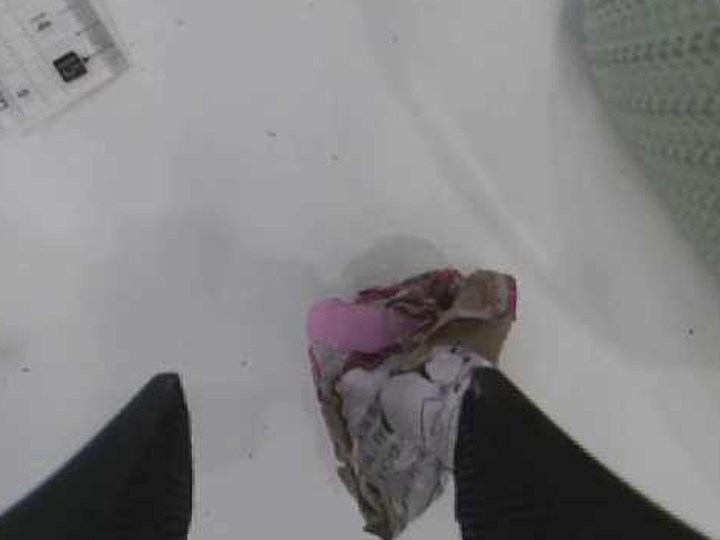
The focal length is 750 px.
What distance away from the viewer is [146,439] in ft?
0.31

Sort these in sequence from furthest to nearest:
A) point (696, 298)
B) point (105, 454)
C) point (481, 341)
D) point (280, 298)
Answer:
point (696, 298)
point (280, 298)
point (481, 341)
point (105, 454)

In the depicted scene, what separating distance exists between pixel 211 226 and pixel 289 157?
0.074 feet

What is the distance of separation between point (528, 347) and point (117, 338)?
94 millimetres

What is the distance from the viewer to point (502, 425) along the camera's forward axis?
9.9cm

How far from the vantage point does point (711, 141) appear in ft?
0.43

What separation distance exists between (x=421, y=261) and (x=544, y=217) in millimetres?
31

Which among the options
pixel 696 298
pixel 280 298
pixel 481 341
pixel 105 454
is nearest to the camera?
pixel 105 454

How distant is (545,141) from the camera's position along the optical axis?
17.2cm

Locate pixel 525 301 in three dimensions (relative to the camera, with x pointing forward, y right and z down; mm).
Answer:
(179, 39, 7)

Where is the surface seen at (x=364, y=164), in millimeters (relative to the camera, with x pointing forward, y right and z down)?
(165, 1, -23)

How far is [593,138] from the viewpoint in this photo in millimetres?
175

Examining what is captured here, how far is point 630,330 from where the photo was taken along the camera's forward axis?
0.19 meters

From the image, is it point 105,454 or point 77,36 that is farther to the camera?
point 77,36

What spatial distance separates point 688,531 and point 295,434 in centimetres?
10.7

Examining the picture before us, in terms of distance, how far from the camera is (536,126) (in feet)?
0.56

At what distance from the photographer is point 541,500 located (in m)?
0.09

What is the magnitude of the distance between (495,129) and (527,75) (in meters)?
0.01

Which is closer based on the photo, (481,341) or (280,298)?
(481,341)

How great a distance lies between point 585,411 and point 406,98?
88mm

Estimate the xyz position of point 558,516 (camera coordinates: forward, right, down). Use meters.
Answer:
(0.080, 0.020, 0.025)

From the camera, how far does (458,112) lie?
0.17 metres

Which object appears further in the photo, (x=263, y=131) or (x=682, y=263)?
(x=682, y=263)
